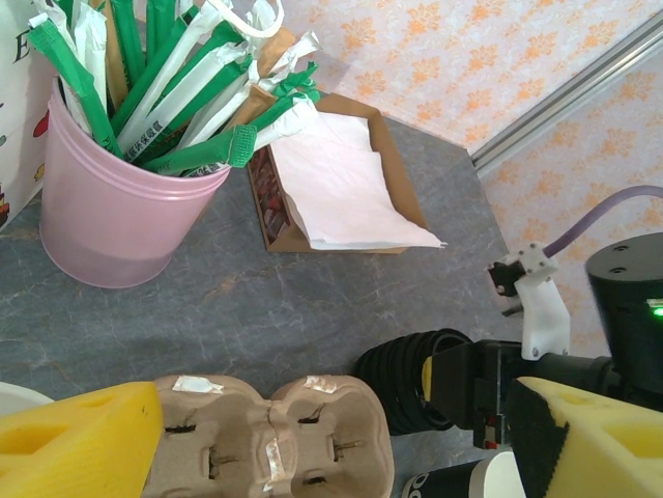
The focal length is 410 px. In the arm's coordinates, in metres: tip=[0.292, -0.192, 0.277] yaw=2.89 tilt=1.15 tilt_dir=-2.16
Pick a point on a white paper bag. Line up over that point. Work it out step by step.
White paper bag: at (26, 80)
Spot straight below the gripper: (103, 480)
Error right in the image ≈ -0.114 m
Error up in the image ≈ 0.173 m
Image right, in the arm's axes = (cos(yaw), sin(yaw)) = (cos(2.89), sin(2.89)) = (-0.969, 0.249)
Image up, in the arm's axes = (-sin(yaw), cos(yaw)) = (-0.249, -0.969)
Move = error right × image right + error up × image up = -0.114 × (-0.969, 0.249) + 0.173 × (-0.249, -0.969) = (0.067, -0.196) m
Goal = tip + move = (0.292, -0.192) + (0.067, -0.196) = (0.359, -0.388) m
Distance to move = √(0.067² + (-0.196)²) = 0.207 m
Already lined up (within 0.02 m)? 0.207 ≥ 0.02, so no
